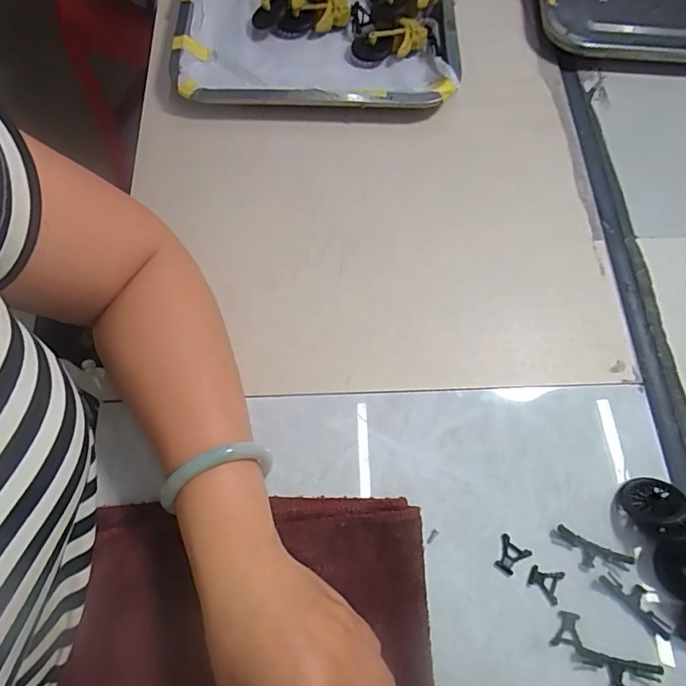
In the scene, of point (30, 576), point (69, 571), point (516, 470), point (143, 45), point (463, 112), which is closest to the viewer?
point (30, 576)

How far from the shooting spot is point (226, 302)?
14.38 inches

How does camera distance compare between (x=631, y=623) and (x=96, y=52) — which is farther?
(x=96, y=52)

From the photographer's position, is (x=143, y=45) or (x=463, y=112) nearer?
(x=463, y=112)

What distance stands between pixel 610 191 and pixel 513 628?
0.367m

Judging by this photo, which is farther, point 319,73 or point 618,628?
point 319,73

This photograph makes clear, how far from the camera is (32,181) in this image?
0.713ft

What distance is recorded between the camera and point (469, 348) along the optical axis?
1.197 feet

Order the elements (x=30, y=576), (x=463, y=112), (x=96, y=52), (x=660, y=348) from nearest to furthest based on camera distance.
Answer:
(x=30, y=576) → (x=660, y=348) → (x=463, y=112) → (x=96, y=52)

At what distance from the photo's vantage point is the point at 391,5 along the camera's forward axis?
1.480 feet

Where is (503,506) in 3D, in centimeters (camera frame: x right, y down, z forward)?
(11.0, 11.2, 32.3)

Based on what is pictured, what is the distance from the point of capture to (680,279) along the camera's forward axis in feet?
1.272

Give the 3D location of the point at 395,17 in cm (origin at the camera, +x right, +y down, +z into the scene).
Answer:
(5.1, -31.7, 45.7)

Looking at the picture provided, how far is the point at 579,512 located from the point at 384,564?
141mm

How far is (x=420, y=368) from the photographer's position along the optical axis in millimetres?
358

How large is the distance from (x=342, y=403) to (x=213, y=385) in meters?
0.101

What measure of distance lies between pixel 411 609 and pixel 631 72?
0.533 meters

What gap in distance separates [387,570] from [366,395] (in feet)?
0.383

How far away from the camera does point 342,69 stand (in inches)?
17.87

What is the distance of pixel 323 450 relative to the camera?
32.9 centimetres

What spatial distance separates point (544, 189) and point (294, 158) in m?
0.232

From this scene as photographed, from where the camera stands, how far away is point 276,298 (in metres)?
0.372

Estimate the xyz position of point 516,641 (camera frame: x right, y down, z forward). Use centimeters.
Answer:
(10.9, 18.6, 29.4)
